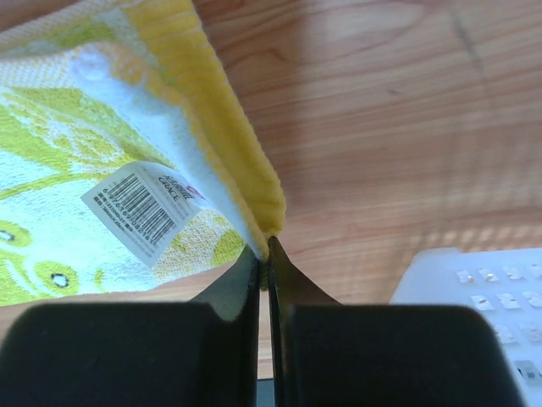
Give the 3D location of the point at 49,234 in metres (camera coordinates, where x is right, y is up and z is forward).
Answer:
(-0.103, -0.015, 0.153)

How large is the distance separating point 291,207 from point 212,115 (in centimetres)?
6.2

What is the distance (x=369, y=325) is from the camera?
0.033 metres

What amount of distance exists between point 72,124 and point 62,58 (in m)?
0.024

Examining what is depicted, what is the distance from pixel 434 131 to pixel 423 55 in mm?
32

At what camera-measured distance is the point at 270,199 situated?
133 mm

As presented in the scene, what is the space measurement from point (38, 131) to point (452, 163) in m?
0.161

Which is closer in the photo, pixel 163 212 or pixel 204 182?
pixel 204 182

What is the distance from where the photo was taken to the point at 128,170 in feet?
0.420

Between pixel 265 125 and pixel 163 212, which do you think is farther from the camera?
pixel 163 212

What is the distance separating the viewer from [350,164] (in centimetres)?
13.6

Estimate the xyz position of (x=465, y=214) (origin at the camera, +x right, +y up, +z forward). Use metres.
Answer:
(0.099, -0.006, 0.163)

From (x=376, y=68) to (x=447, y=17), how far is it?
0.023 metres

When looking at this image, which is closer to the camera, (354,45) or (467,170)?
(354,45)

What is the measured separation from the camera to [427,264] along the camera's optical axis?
17.4 cm

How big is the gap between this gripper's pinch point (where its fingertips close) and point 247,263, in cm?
3.8

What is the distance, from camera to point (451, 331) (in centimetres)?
3.2

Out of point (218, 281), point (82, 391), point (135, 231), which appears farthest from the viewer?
point (135, 231)

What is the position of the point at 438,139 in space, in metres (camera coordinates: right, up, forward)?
(0.067, 0.025, 0.128)

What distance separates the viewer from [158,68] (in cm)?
9.9

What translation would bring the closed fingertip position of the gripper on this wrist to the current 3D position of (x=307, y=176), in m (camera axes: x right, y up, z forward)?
(0.018, 0.031, -0.009)

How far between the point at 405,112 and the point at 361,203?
0.160 ft

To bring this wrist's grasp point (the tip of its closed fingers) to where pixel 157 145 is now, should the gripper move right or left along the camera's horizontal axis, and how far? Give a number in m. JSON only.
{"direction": "left", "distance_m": 0.038}

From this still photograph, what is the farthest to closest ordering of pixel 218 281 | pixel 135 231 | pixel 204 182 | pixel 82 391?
pixel 135 231 > pixel 204 182 > pixel 218 281 > pixel 82 391

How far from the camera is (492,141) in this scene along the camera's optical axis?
0.130m

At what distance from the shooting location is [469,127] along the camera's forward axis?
0.124 metres

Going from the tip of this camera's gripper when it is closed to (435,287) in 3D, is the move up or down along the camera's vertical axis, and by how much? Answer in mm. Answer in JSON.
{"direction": "down", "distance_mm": 21}
